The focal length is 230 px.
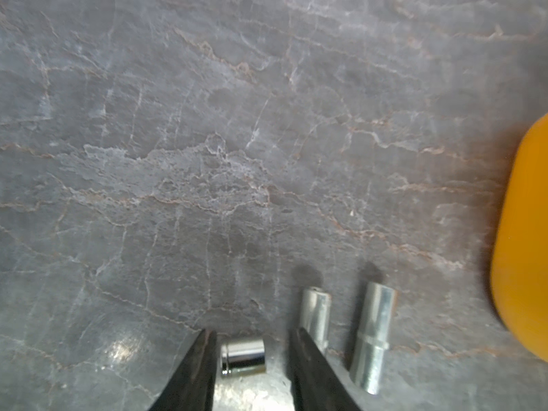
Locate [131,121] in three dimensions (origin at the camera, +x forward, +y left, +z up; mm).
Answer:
(113, 75, 41)

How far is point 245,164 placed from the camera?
125 millimetres

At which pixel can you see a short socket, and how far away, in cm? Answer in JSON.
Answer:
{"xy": [243, 355], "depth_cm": 10.7}

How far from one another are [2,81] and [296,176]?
155 mm

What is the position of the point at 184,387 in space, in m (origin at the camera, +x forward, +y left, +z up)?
(0.060, 0.025, -0.046)

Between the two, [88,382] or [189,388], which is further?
[88,382]

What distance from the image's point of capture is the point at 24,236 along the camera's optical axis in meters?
0.098

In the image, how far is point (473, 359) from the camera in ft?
0.472

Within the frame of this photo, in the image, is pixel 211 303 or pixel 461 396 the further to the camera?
pixel 461 396

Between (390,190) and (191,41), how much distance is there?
138 millimetres

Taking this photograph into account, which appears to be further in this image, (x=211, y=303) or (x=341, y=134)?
(x=341, y=134)

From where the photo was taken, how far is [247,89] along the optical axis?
0.422ft

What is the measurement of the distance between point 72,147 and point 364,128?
0.159 m

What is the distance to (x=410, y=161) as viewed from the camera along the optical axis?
0.482 ft

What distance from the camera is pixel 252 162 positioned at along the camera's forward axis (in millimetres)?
125

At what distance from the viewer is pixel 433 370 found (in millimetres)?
137

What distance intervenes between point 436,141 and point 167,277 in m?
0.173

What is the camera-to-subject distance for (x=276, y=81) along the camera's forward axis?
0.436 ft
